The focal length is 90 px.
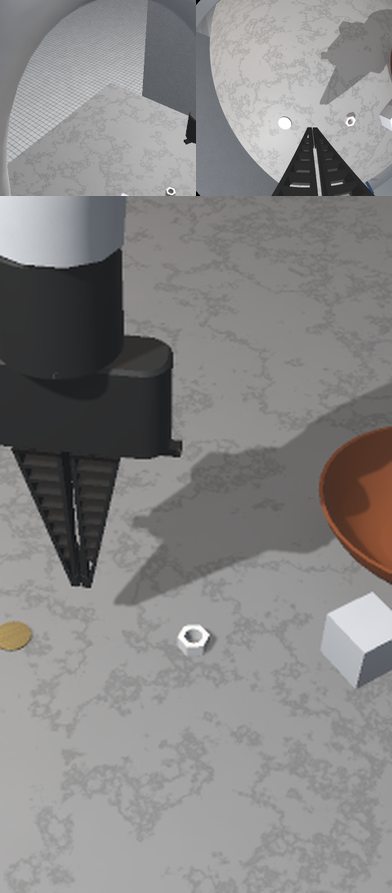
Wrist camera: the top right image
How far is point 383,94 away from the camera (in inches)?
5.08

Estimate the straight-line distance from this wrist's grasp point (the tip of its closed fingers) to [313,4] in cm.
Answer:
26.5

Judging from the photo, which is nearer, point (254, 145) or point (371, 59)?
point (371, 59)

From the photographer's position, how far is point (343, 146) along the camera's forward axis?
158 mm

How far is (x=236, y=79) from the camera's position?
17.3 cm

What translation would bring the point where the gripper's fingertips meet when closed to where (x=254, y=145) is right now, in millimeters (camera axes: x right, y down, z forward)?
(-128, 76, 77)

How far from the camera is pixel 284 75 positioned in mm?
157

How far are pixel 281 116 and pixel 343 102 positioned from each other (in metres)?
0.119

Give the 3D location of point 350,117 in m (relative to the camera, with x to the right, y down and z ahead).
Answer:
(0.102, 0.037, 0.139)

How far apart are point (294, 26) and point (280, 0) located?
11.6 cm

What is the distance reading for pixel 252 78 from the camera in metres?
0.166

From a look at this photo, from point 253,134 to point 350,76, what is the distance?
239 mm

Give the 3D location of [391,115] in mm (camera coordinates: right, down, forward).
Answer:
(198, 37, 100)

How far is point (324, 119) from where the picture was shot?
0.157 m

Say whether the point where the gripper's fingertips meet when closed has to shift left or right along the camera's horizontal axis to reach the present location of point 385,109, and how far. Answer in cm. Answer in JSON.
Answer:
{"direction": "right", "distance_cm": 18.7}

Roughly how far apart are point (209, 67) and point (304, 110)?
63.6 cm

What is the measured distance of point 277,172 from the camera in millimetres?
198

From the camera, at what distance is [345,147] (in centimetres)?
15.8

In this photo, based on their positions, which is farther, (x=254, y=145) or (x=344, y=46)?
(x=254, y=145)

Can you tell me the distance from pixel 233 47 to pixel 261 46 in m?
0.089

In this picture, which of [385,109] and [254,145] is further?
[254,145]

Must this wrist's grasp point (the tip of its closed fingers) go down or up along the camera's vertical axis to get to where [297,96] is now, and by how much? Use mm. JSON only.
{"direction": "up", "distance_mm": 45}

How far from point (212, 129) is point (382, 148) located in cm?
67.2

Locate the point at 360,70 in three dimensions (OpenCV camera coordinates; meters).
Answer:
(0.128, -0.054, 0.133)

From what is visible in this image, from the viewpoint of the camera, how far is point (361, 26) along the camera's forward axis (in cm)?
11.5
